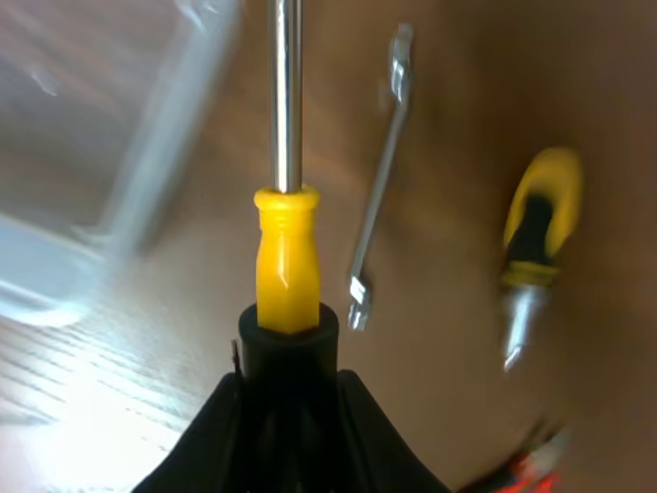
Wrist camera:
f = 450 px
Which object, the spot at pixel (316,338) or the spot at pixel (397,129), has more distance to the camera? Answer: The spot at pixel (397,129).
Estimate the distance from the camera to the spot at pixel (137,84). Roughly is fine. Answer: 25cm.
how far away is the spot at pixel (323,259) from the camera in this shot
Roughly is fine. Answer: 28cm.
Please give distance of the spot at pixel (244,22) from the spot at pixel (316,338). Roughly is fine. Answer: 24cm.
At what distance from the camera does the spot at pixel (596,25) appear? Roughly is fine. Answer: 30cm.
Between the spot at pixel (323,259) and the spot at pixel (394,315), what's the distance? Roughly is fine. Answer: 6cm.
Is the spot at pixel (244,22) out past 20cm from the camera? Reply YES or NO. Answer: YES.
